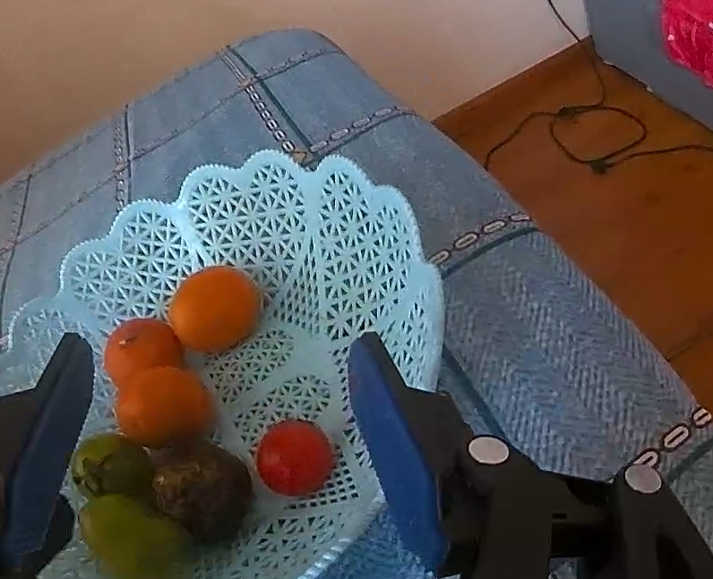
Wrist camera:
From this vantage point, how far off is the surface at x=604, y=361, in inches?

about 7.6 inches

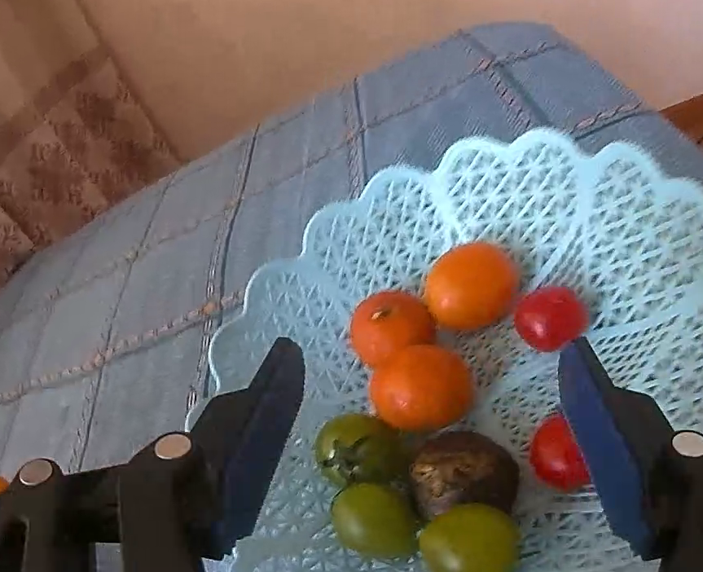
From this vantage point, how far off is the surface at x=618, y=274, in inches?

about 7.1 inches

